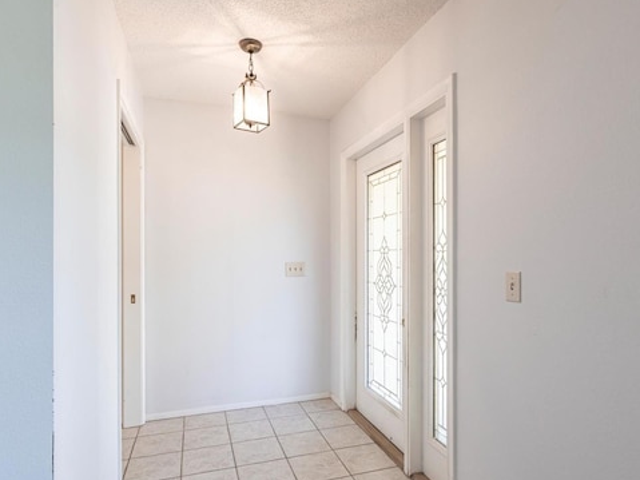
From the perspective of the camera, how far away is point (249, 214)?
3.32 metres

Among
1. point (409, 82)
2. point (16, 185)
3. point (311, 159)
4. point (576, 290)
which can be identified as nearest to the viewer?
point (16, 185)

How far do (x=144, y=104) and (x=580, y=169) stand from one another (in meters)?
2.92

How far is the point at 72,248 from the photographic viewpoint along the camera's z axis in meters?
1.27

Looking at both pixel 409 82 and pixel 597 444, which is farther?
pixel 409 82

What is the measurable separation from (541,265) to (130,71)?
241 centimetres

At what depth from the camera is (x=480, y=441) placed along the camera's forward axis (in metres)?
1.68

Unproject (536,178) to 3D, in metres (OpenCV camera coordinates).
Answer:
(0.76, -0.21, 1.43)

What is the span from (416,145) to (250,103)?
3.13 feet

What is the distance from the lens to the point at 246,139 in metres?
3.34

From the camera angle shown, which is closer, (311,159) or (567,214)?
(567,214)

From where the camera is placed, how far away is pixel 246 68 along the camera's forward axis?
2647mm

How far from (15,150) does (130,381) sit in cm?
233

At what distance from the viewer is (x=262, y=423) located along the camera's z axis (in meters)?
2.98

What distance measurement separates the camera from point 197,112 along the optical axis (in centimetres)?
323

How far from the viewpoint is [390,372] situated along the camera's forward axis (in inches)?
108

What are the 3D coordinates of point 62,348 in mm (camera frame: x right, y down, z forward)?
(-711, 300, 1152)

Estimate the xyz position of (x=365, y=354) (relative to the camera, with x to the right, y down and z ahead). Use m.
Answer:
(0.35, 0.88, 3.13)

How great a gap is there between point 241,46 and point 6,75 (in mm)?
1454

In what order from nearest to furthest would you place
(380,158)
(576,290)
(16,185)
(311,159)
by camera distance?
(16,185) → (576,290) → (380,158) → (311,159)

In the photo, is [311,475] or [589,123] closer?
[589,123]

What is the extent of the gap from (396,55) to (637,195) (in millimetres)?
1708

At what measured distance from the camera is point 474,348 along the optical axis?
1729 millimetres
